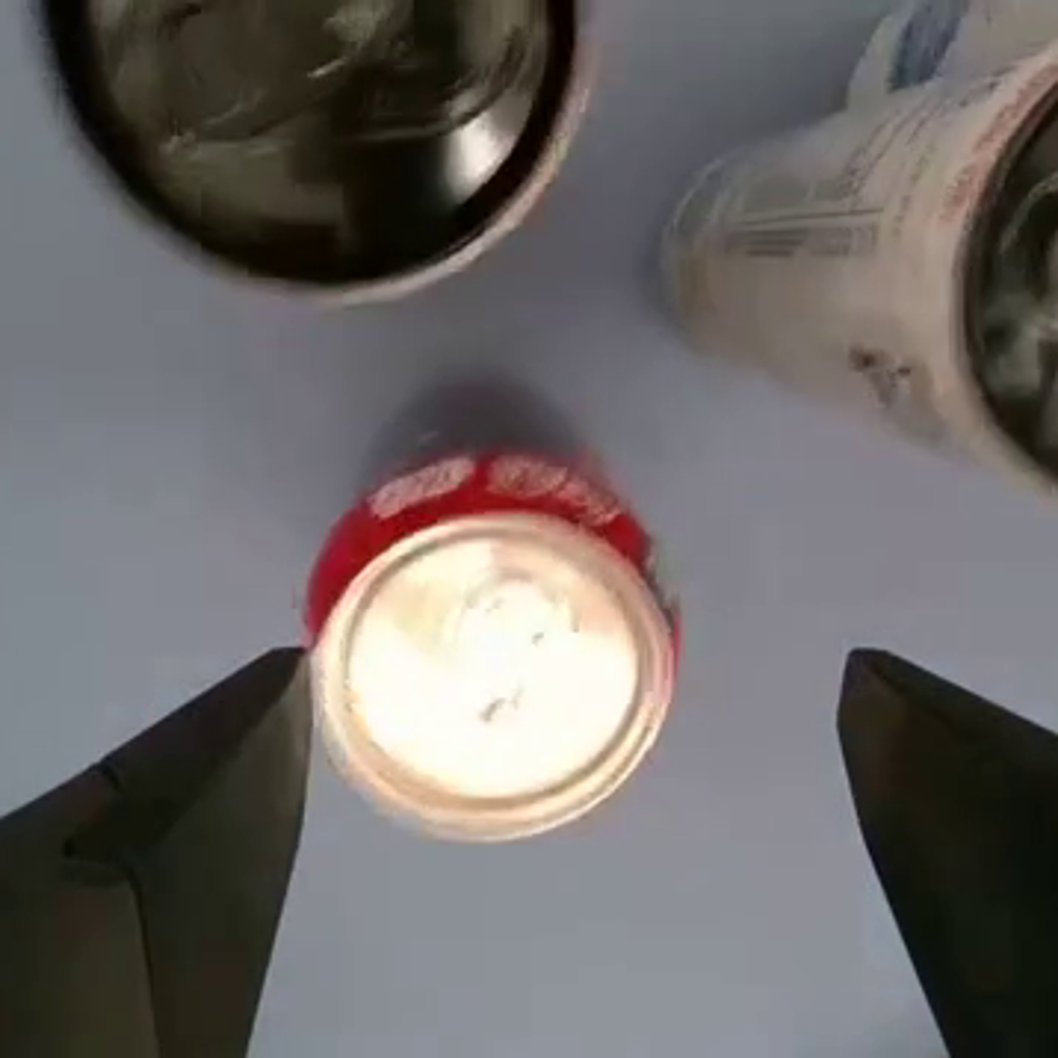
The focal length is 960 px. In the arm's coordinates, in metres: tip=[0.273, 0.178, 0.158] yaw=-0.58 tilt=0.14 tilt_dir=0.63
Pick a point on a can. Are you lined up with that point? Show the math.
Can: at (495, 625)
Where the gripper would land: (555, 611)
Error right in the image ~ -0.008 m
Error up in the image ~ -0.002 m
Image right, in the arm's axes = (cos(yaw), sin(yaw)) = (cos(-0.58), sin(-0.58)) = (0.836, -0.548)
Image up, in the arm's axes = (-sin(yaw), cos(yaw)) = (0.548, 0.836)
Move = error right * image right + error up * image up = -0.008 * (0.836, -0.548) + (-0.002) * (0.548, 0.836) = (-0.008, 0.003) m
Target = tip + move = (0.273, 0.178) + (-0.008, 0.003) = (0.265, 0.181) m
Length of the move = sqrt((-0.008)**2 + 0.003**2) = 0.009 m
Lined up (within 0.02 m)? 0.009 < 0.02, so yes
